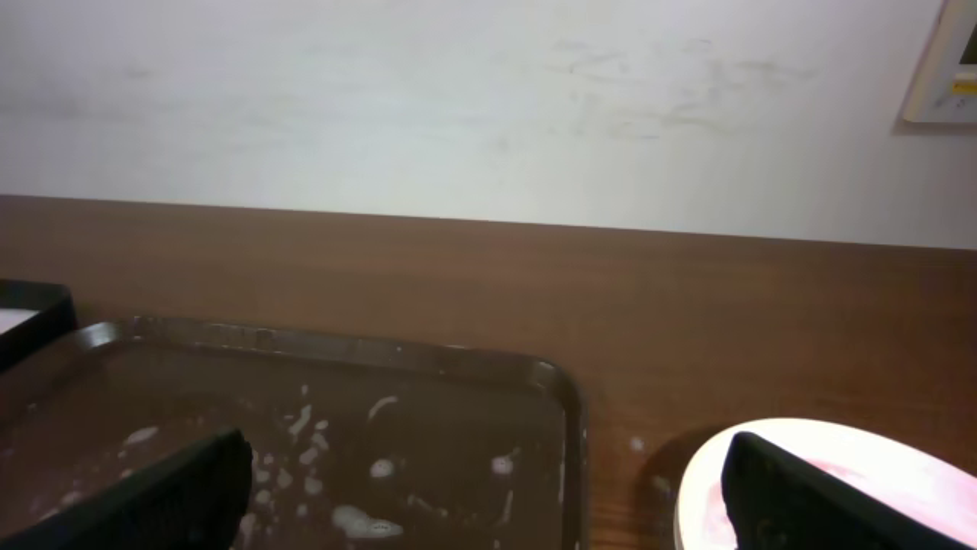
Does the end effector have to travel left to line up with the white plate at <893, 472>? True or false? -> false
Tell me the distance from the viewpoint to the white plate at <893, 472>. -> Depth: 27.8 cm.
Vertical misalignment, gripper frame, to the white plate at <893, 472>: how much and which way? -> That's 14.7 cm down, gripper frame.
